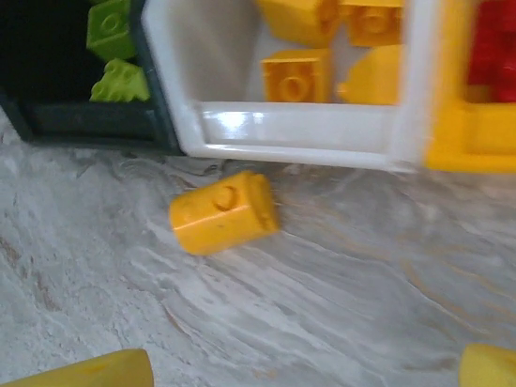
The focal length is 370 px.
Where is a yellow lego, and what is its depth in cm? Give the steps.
Position in the image: (228, 213)
Endpoints: (213, 184), (233, 246)
Span in the image = sqrt((233 - 213)^2 + (246 - 184)^2) = 65 px
Physical span: about 3.4 cm
Distance = focal length * physical span / span in the image = 370 * 3.4 / 65 = 19.4 cm
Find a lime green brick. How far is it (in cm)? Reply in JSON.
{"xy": [124, 84], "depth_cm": 22.9}
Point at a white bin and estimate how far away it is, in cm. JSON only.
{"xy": [209, 44], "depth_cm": 18.8}
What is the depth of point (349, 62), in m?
0.21
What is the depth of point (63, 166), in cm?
25.7
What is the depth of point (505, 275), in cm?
16.6
